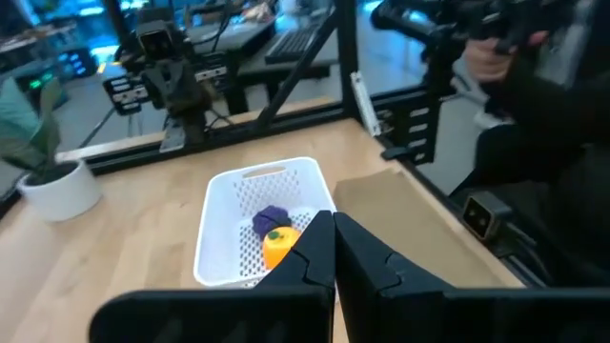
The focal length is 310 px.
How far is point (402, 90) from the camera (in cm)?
81.6
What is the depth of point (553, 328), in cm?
3.7
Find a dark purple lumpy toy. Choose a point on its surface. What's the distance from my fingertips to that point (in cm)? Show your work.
Where the fingertips would meet: at (336, 228), depth ≈ 11.0 cm
Dark purple lumpy toy: at (272, 218), depth ≈ 40.0 cm
Forward = object depth − fingertip depth = 40.0 − 11.0 = 29.0 cm
Right of the fingertips ≈ -5.6 cm
Down from the fingertips ≈ 3.8 cm
Total distance = √(forward² + right² + down²) = √(29.0² + (-5.6)² + 3.8²) = 29.8 cm
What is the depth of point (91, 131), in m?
3.07
